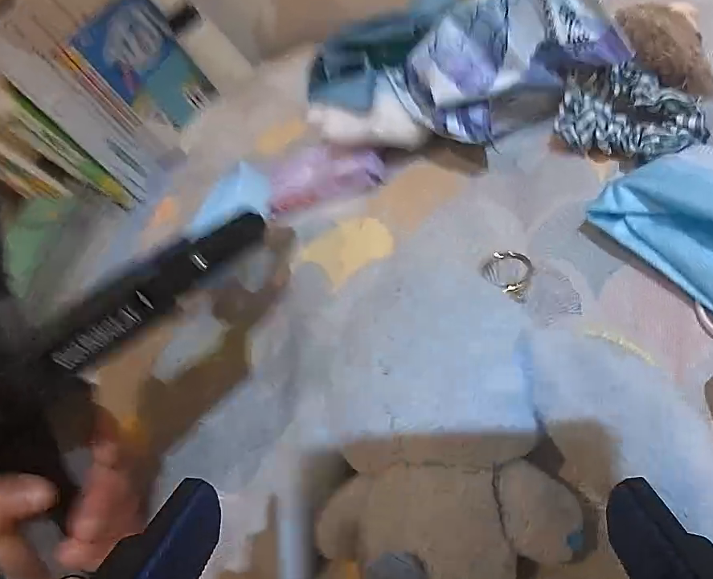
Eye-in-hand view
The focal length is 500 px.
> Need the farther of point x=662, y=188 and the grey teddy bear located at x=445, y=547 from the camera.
point x=662, y=188
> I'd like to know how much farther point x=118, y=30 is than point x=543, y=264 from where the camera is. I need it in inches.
10.7in
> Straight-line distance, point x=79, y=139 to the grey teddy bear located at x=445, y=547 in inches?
22.1in
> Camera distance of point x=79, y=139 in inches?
19.3in
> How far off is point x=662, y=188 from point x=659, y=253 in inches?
1.0in
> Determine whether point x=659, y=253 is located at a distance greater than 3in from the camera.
yes
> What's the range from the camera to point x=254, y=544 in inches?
7.7in
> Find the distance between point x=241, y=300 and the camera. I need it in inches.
11.8in
